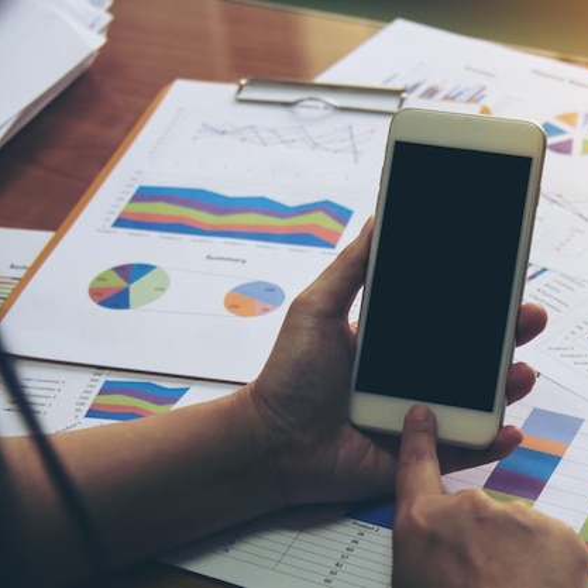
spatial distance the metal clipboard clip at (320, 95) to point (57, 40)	19cm
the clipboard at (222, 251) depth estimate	91cm
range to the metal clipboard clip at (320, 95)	103cm
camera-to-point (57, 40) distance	106cm
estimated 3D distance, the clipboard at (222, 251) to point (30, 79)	22cm
